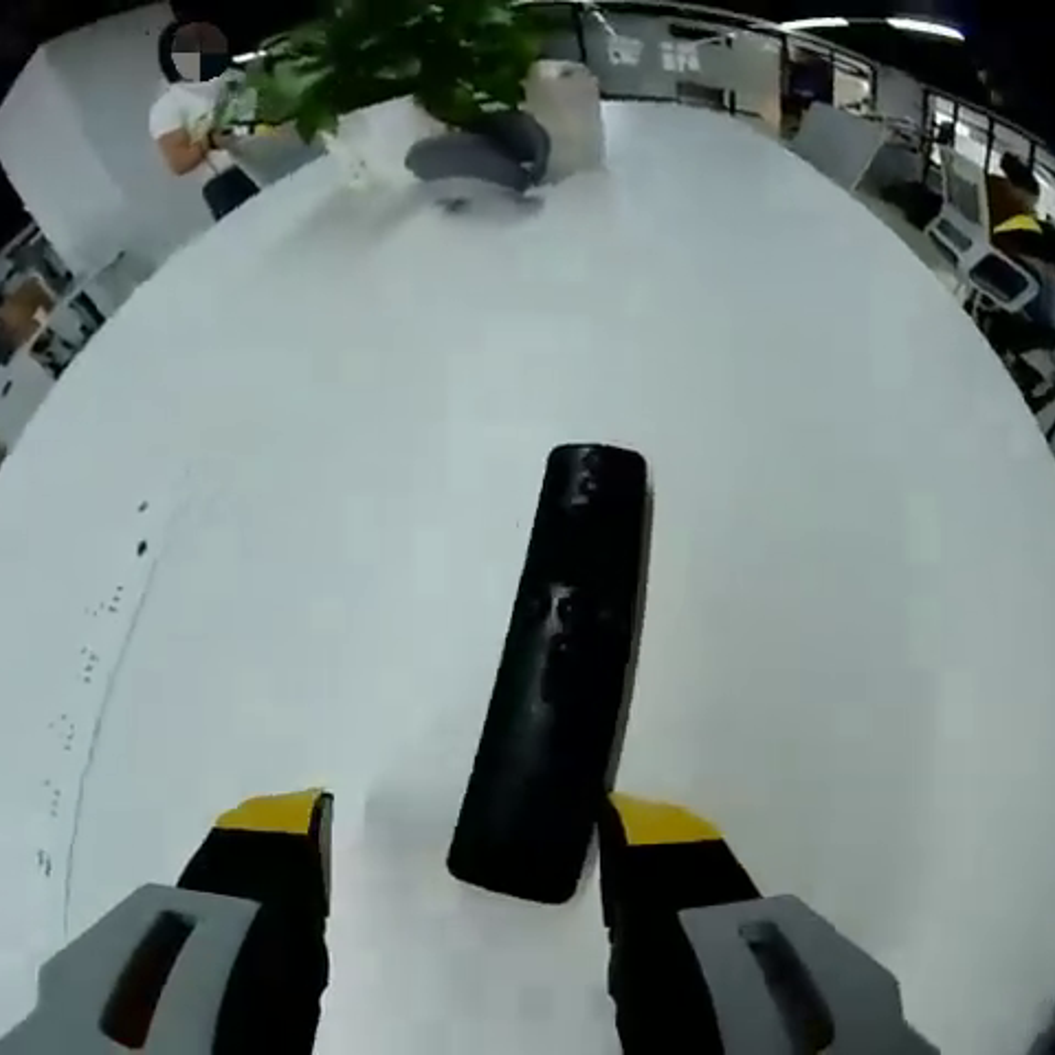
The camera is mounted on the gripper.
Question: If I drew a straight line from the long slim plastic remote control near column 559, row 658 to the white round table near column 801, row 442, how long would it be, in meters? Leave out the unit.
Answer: 0.148

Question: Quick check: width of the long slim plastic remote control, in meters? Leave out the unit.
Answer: 0.042

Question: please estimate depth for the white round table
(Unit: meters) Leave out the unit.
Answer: 0.164

